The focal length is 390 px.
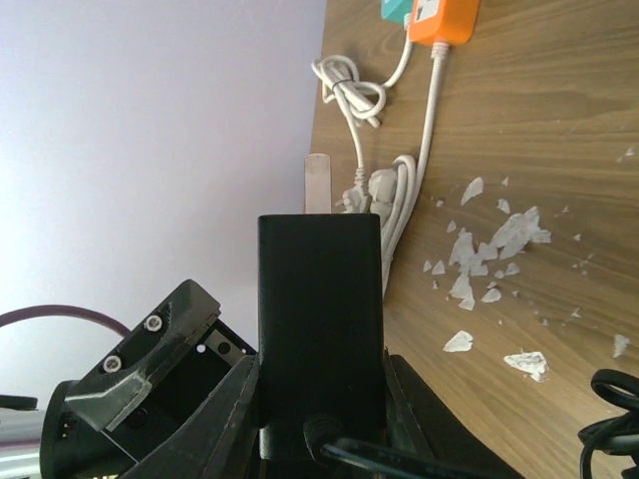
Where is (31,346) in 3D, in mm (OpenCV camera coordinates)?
(-508, 189, 687)

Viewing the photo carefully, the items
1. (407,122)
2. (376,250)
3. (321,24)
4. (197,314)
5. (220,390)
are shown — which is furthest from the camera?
(321,24)

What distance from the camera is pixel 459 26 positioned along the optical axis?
30.4 centimetres

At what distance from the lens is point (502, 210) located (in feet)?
0.899

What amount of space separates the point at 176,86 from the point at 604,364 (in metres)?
0.656

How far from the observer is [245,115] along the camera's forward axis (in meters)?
0.677

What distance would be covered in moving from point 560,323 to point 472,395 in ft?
0.316

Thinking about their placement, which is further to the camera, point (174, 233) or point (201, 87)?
point (174, 233)

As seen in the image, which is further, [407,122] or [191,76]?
[191,76]

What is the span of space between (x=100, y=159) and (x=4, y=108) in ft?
0.456

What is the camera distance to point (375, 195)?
36.6 cm

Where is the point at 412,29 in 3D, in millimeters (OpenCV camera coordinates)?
(80, -179, 332)

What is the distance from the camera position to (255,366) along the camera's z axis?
88 mm

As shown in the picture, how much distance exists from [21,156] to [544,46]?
693 millimetres

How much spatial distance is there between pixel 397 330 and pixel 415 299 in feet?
0.148

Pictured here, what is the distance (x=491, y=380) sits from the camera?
27.6cm

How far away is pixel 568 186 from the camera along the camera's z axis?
227mm

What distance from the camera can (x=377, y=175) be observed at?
0.365 m

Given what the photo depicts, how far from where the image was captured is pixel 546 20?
9.67 inches

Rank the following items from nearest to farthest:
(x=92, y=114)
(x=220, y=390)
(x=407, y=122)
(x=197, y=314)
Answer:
(x=220, y=390) → (x=197, y=314) → (x=407, y=122) → (x=92, y=114)

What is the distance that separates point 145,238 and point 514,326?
609mm

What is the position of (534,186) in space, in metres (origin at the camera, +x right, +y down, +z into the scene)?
(0.137, -0.034, 0.249)

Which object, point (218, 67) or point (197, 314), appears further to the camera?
point (218, 67)
